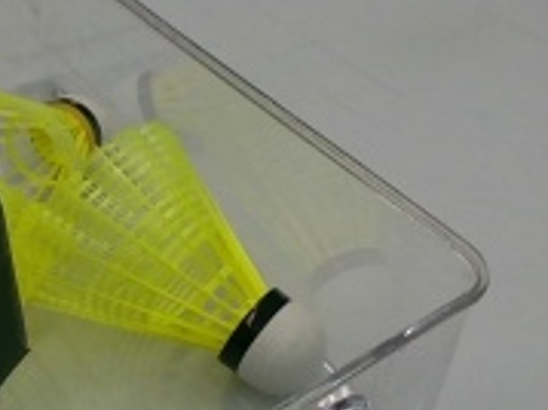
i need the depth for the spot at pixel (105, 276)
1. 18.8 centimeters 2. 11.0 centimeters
1
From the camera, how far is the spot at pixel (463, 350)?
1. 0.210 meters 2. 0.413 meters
1
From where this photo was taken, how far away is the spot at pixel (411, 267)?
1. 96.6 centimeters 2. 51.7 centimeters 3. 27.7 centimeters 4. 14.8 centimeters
4
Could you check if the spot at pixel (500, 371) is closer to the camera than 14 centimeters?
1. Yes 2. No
2
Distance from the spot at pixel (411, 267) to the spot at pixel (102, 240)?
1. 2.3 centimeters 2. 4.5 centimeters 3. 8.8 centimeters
3
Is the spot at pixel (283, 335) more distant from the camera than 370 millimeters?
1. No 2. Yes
1
